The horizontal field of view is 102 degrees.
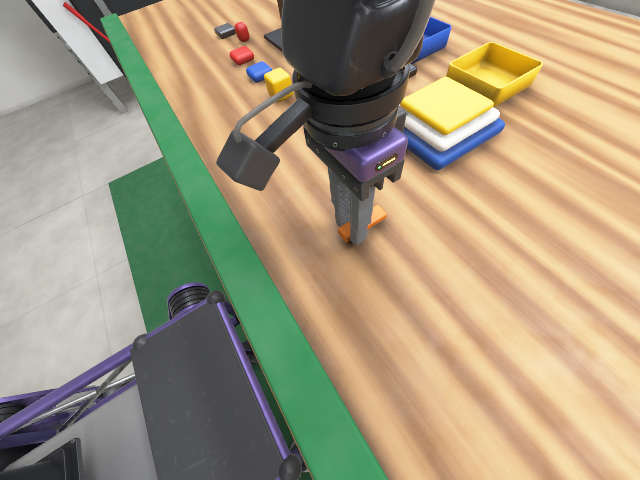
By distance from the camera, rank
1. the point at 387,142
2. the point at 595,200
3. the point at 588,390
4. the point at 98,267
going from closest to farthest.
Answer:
the point at 387,142, the point at 588,390, the point at 595,200, the point at 98,267

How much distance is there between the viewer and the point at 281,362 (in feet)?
0.815

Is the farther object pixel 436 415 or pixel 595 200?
pixel 595 200

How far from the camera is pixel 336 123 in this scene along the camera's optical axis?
0.490 ft

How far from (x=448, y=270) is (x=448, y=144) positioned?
0.167 m

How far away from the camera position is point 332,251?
1.034ft

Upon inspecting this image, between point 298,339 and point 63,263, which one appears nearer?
point 298,339

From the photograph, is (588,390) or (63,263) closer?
(588,390)

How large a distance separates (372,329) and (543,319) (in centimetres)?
16.5

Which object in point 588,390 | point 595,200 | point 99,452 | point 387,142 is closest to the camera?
point 387,142

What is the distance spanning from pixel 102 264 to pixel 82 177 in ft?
2.377

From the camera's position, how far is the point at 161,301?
1.111 m

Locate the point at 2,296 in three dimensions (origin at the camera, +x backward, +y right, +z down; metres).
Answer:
(-1.219, -1.488, 0.265)

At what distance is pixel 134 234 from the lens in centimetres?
131.0

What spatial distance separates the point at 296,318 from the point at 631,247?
367mm

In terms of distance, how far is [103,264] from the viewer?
1.247 meters

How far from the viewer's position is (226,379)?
1.410 feet

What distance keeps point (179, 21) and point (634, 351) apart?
1.092m

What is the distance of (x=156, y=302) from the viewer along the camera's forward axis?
3.646 ft

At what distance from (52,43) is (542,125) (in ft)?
10.144

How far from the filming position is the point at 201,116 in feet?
1.592

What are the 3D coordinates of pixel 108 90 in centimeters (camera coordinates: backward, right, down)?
(-175.2, -142.5, -100.7)

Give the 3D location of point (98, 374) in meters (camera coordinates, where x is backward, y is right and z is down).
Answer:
(-0.461, -0.393, 0.238)
